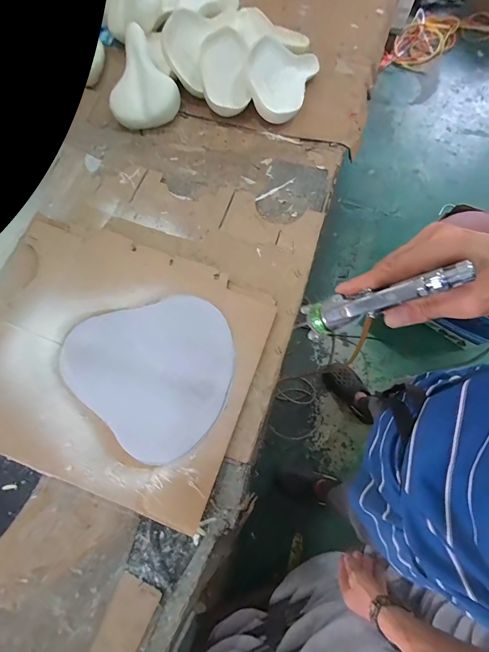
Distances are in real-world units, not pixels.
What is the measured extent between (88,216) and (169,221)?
8.01 inches

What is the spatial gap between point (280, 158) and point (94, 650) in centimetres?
114.1

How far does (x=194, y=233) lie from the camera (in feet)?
2.543

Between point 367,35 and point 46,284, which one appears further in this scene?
point 367,35

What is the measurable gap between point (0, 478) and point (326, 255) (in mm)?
1439

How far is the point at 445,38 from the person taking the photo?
1.963m

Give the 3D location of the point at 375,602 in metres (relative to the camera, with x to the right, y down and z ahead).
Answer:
(0.198, 0.418, 0.479)

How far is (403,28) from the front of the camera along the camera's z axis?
1.958 meters

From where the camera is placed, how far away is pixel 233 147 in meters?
0.892

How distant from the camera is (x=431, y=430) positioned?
0.406 m

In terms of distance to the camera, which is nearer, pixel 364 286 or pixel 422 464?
pixel 364 286

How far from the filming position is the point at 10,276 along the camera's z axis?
72.2 cm

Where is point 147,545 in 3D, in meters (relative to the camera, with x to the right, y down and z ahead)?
(-0.187, 0.424, 0.610)

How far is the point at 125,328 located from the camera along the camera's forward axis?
26.91 inches

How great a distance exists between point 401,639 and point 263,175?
37.37 inches

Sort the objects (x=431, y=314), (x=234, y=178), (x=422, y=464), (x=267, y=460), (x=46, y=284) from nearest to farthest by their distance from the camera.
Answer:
(x=431, y=314) → (x=422, y=464) → (x=46, y=284) → (x=234, y=178) → (x=267, y=460)

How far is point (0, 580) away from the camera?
58.3 centimetres

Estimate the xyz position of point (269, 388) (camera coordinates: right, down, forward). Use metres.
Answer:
(0.055, 0.134, 0.678)

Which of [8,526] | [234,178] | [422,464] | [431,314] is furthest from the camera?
[234,178]

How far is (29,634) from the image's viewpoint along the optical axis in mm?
560

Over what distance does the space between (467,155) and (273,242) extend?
1.643 meters

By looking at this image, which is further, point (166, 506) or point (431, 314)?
point (166, 506)

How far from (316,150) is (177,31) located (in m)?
0.483
